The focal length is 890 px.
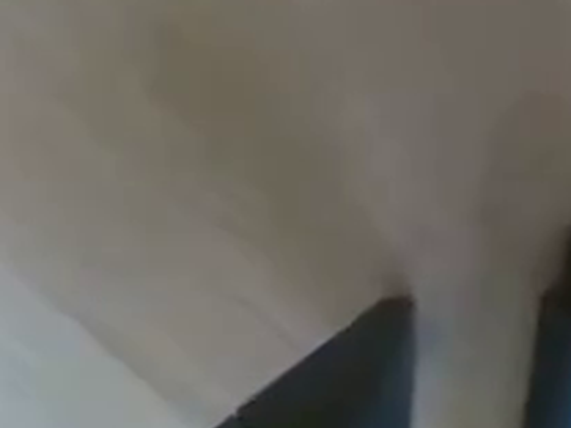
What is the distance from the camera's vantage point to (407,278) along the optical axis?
0.300 ft

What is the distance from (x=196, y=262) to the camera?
94mm

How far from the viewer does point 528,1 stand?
0.078 m

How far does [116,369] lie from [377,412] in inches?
1.37

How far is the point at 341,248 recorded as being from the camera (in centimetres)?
9.1

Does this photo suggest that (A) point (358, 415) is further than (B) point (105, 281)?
No

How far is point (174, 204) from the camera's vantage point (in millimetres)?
92

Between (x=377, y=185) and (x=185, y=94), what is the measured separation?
0.066 feet

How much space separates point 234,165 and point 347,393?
0.083 ft

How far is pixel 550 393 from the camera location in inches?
3.62

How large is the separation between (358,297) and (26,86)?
3.8 centimetres

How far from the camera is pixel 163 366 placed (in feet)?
0.327

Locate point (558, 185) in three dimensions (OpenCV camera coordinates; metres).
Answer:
(0.027, -0.003, 0.085)

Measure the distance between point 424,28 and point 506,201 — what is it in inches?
0.75

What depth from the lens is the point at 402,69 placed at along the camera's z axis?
0.083m

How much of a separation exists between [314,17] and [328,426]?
3.6cm

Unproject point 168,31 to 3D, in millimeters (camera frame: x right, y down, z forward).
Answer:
(-10, -17, 85)

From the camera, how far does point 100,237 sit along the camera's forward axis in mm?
94

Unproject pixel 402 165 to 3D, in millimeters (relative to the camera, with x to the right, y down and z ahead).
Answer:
(12, -5, 87)

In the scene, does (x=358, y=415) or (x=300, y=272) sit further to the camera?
(x=300, y=272)
